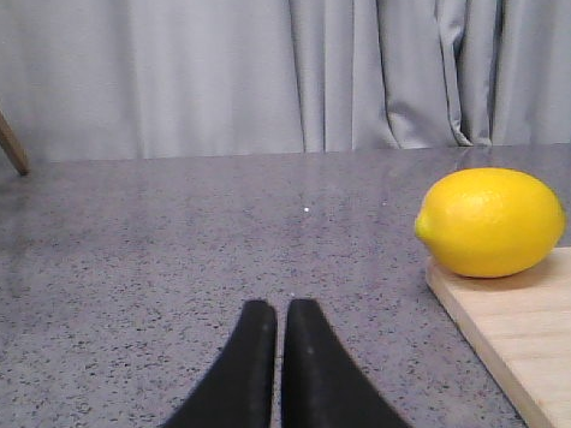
proximity winner the point at column 71, row 343 vs the point at column 356, row 201 = point at column 71, row 343
camera-to-point at column 417, row 422 distance (centimetres) = 27.4
distance camera to the point at column 479, row 277 (centimetres) = 35.1
depth reading for the point at column 243, row 21 (centimetres) = 65.4
